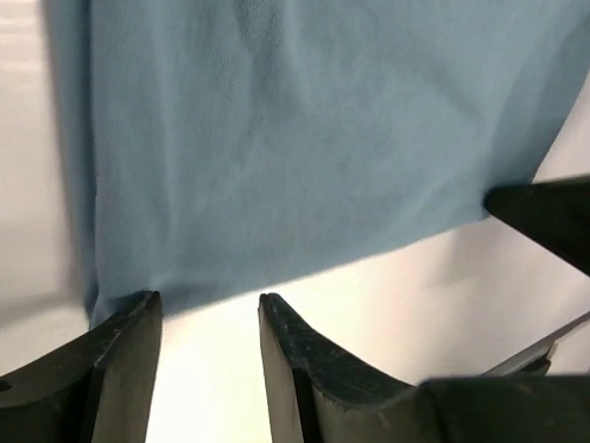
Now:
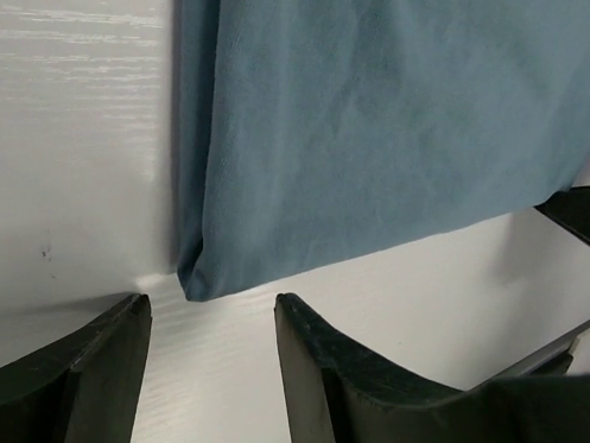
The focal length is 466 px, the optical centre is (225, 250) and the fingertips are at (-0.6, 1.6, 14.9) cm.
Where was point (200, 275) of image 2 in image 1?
[101, 311]
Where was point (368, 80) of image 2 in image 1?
[272, 115]
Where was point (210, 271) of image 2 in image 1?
[112, 305]
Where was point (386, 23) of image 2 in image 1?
[283, 59]
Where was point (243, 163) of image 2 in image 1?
[131, 205]
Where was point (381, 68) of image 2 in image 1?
[284, 103]
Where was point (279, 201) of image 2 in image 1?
[181, 237]
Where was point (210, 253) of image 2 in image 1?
[107, 292]
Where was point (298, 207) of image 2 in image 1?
[206, 240]
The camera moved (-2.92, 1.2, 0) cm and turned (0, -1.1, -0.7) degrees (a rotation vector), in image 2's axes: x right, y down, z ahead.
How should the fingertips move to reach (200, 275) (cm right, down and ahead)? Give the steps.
In image 1: (101, 311)
Lens distortion: small
Corrected for the turn = (101, 311) rotated by (0, 1.1, 0.7) degrees = (110, 309)
Shift in x = 110 - 200 = -90 px
Pixels from centre = 110 - 225 = -115 px
Depth = (focal length * move right - pixels from centre * move ahead) / shift = (466 * (-2.92) - (-115) * 0) / (-90) = (-1360.72 - 0) / (-90) = -1360.72 / (-90) = 15.1 cm
Right of the camera = (x - centre x) * depth / focal length = (200 - 225) * 15.1 / 466 = -0.8 cm
Down from the camera = (y - centre y) * depth / focal length = (275 - 250) * 15.1 / 466 = 0.8 cm
Offset = (right, down, depth) - fingertips = (-0.8, 0.8, 15.1) - (-0.6, 1.6, 14.9) = (-0.2, -0.8, 0.2) cm
Between the fingers? maybe
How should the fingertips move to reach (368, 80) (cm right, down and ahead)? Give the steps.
In image 1: (272, 115)
Lens distortion: small
Corrected for the turn = (272, 115) rotated by (0, 1.1, 0.7) degrees = (283, 115)
Shift in x = 283 - 368 = -85 px
Pixels from centre = 283 - 225 = 58 px
Depth = (focal length * move right - pixels from centre * move ahead) / shift = (466 * (-2.92) - 58 * 0) / (-85) = (-1360.72 - 0) / (-85) = -1360.72 / (-85) = 16.0 cm
Right of the camera = (x - centre x) * depth / focal length = (368 - 225) * 16.0 / 466 = 4.9 cm
Down from the camera = (y - centre y) * depth / focal length = (80 - 250) * 16.0 / 466 = -5.8 cm
Offset = (right, down, depth) - fingertips = (4.9, -5.8, 16.0) - (-0.6, 1.6, 14.9) = (5.5, -7.4, 1.1) cm
Between the fingers? no
